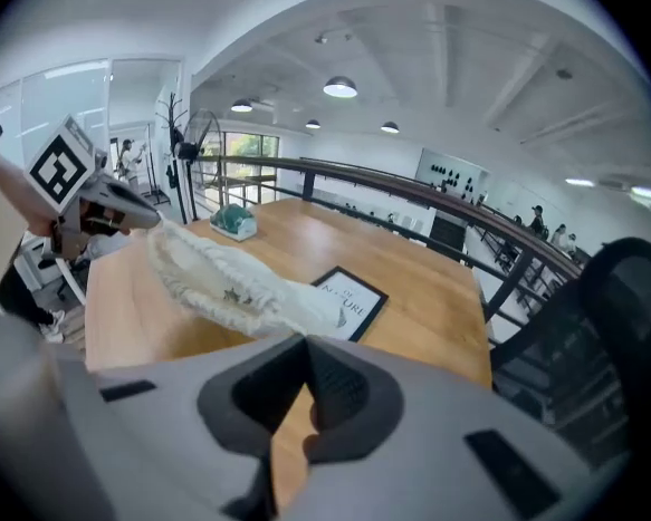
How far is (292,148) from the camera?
262.79 inches

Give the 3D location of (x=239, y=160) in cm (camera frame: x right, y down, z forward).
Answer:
(-79.6, -95.3, 131.4)

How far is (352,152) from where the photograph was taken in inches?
238.13

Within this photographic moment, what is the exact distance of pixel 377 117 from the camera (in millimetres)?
4693

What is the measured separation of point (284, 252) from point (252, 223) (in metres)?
0.154

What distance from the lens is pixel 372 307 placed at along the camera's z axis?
0.353m

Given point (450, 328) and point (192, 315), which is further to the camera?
point (450, 328)

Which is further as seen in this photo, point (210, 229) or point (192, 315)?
point (210, 229)

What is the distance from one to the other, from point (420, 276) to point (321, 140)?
312.04 inches

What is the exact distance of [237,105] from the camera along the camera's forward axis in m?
2.795

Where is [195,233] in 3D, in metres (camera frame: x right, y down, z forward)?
(-0.442, -0.090, 0.476)

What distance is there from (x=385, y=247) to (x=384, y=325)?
361 mm

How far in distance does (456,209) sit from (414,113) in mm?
6066

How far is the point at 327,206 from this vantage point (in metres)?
1.024

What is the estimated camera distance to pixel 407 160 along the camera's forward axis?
5214 mm

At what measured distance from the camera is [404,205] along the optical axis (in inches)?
228.29

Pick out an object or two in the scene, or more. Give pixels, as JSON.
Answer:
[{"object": "puckered bag", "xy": [227, 281]}]

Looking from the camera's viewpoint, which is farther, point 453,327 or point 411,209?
point 411,209
